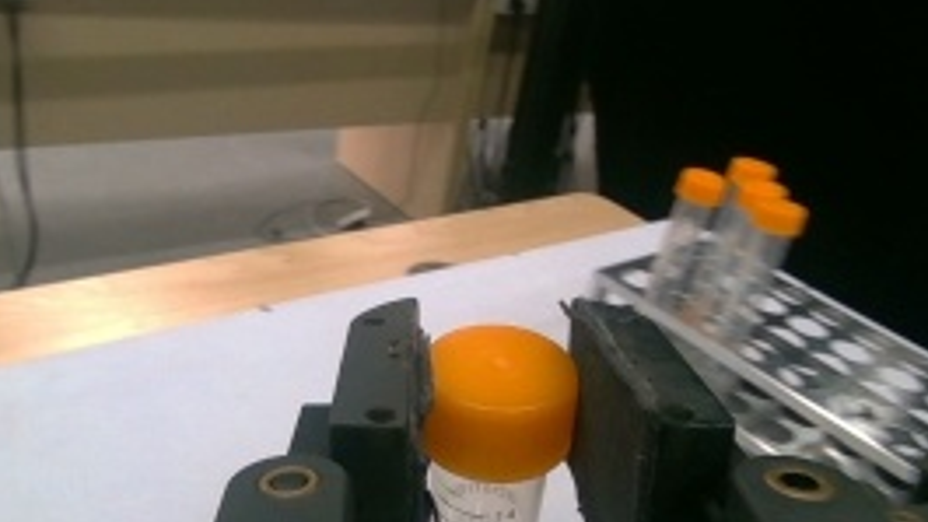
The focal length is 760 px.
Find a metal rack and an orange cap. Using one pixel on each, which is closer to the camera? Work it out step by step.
Metal rack: at (842, 397), depth ≈ 32.5 cm
Orange cap: at (502, 415), depth ≈ 9.3 cm
Comparison: 9.3 < 32.5
Closer to the camera: orange cap
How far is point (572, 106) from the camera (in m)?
1.543
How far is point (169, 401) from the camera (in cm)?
37.0
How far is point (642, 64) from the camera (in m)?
1.410
